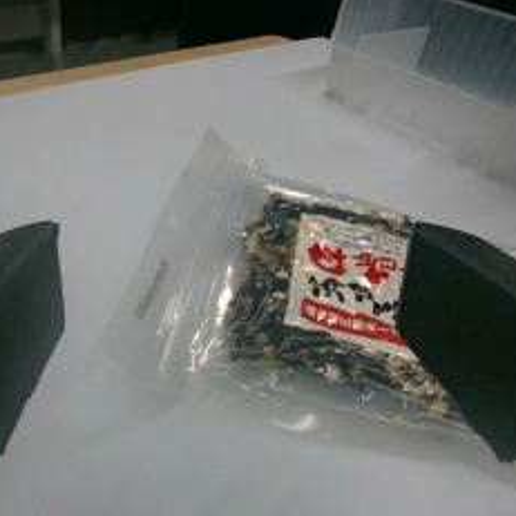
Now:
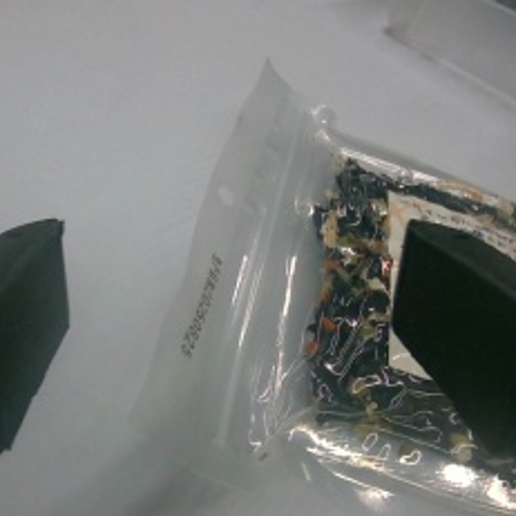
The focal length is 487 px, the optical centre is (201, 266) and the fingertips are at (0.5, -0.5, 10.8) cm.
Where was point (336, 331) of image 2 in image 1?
[249, 305]
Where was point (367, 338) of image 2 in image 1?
[271, 308]
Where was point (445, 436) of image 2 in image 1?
[322, 366]
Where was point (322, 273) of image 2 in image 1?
[244, 269]
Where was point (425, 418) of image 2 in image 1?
[306, 354]
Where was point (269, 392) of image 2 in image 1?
[197, 342]
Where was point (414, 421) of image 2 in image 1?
[299, 356]
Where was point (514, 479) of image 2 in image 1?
[364, 388]
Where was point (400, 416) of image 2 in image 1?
[289, 353]
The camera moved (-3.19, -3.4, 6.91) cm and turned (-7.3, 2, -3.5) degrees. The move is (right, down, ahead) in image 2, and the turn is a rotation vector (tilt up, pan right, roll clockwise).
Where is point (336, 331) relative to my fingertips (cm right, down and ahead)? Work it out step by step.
Same point in image 1: (249, 305)
Lens distortion: small
With the camera's turn undone = (249, 305) rotated by (7.3, -2, 3.5) degrees = (231, 245)
Disparity in x = 231 − 336 = -105 px
Pixels from centre = 231 − 201 = 30 px
Depth = (focal length × move right − pixels from centre × move ahead) ÷ disparity = (487 × (-3.19) − 30 × 6.91) ÷ (-105) = (-1553.53 − 207.3) ÷ (-105) = -1760.83 ÷ (-105) = 16.8 cm
Right of the camera = (x − centre x) × depth ÷ focal length = (336 − 201) × 16.8 ÷ 487 = 4.7 cm
Down from the camera = (y − centre y) × depth ÷ focal length = (331 − 266) × 16.8 ÷ 487 = 2.2 cm
Offset = (right, down, depth) − fingertips = (4.7, 2.2, 16.8) − (0.5, -0.5, 10.8) = (4.2, 2.7, 6.0) cm
Between the fingers? no
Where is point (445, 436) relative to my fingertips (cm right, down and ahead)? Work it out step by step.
Same point in image 1: (322, 366)
Lens distortion: small
With the camera's turn undone = (322, 366) rotated by (7.3, -2, 3.5) degrees = (298, 309)
Disparity in x = 298 − 445 = -147 px
Pixels from centre = 298 − 201 = 97 px
Depth = (focal length × move right − pixels from centre × move ahead) ÷ disparity = (487 × (-3.19) − 97 × 6.91) ÷ (-147) = (-1553.53 − 670.27) ÷ (-147) = -2223.8 ÷ (-147) = 15.1 cm
Right of the camera = (x − centre x) × depth ÷ focal length = (445 − 201) × 15.1 ÷ 487 = 7.6 cm
Down from the camera = (y − centre y) × depth ÷ focal length = (436 − 266) × 15.1 ÷ 487 = 5.3 cm
Offset = (right, down, depth) − fingertips = (7.6, 5.3, 15.1) − (0.5, -0.5, 10.8) = (7.1, 5.8, 4.3) cm
Between the fingers? no
